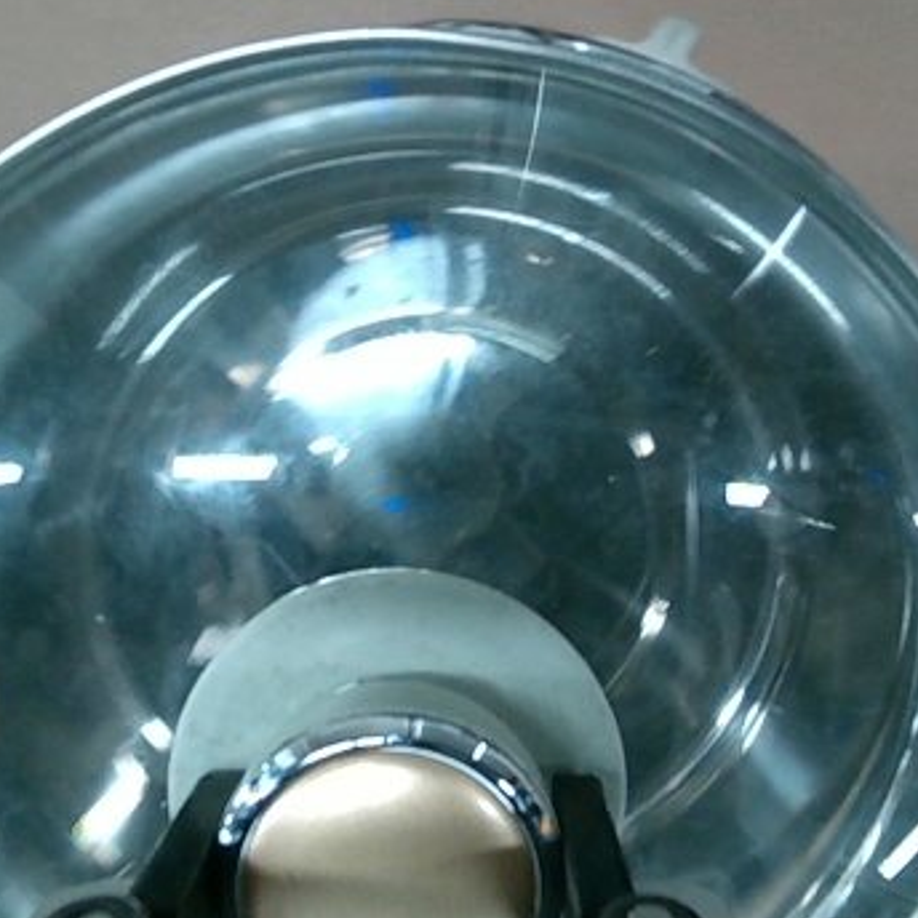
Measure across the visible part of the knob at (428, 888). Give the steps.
Actual size ≈ 3.8 cm
Opposite edges: (238, 888), (537, 888)
Apparent size = 537 - 238 = 299 px
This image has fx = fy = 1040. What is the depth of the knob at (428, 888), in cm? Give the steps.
Depth = focal length · actual size / apparent size = 1040 · 3.8 / 299 = 13.2 cm
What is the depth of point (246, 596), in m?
0.209
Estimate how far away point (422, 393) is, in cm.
20.6
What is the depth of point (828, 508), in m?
0.209
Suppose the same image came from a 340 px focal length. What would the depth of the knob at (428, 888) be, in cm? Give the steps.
Depth = focal length · actual size / apparent size = 340 · 3.8 / 299 = 4.3 cm
